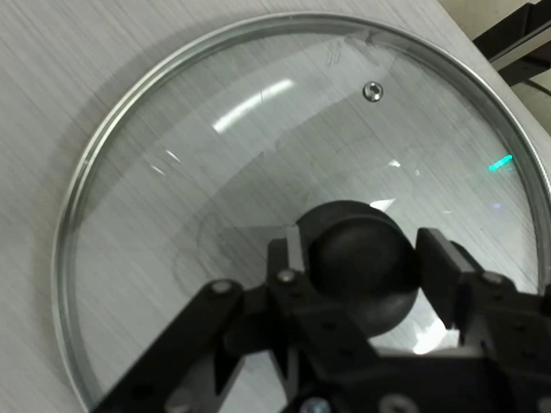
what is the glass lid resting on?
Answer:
it's on a light grey surface with a streaky grain.
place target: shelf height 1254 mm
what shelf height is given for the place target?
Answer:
the shelf height given is 1254 mm.
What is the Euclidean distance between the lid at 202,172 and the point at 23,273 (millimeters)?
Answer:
97 mm
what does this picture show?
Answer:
a black robotic gripper is at the round black knob of a clear glass lid with a metal rim, on a light grey surface.
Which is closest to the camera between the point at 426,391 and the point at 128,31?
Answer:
The point at 426,391
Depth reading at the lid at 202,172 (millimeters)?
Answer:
216 mm
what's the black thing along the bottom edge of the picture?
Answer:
it's the robot's gripper.
